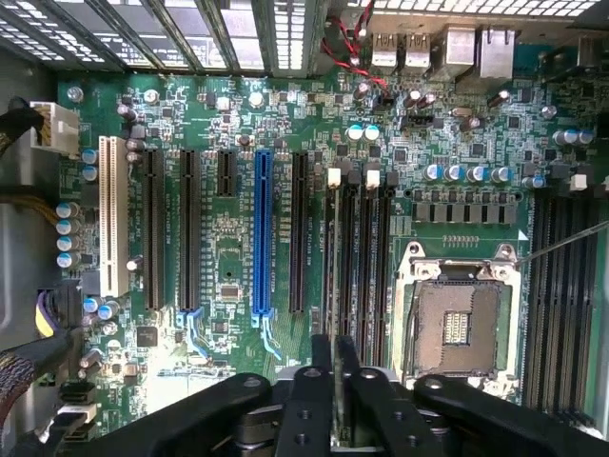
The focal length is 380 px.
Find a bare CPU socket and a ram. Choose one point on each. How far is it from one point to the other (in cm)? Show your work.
Bare CPU socket: at (457, 324), depth ~ 22.2 cm
Ram: at (335, 286), depth ~ 21.4 cm
Gap across the image ~ 7.7 cm
Depth gap = 22.2 - 21.4 = 0.8 cm
Distance = sqrt(gap across the image**2 + depth gap**2) = sqrt(7.7**2 + 0.8**2) = 7.7 cm
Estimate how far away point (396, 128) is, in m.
0.21
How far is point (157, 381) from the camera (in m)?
0.22
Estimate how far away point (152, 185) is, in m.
0.20
